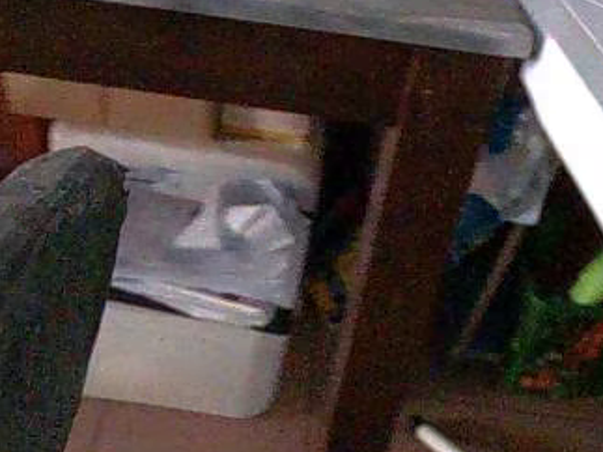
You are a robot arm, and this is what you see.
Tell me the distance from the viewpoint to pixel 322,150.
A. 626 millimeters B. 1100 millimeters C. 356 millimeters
B
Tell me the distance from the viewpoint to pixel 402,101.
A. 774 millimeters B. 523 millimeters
B
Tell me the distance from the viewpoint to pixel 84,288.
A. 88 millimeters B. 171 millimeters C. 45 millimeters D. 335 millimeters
A
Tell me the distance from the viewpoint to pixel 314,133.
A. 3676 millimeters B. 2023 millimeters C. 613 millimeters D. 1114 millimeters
D
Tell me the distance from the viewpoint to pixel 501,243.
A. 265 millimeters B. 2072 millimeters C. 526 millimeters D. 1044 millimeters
D
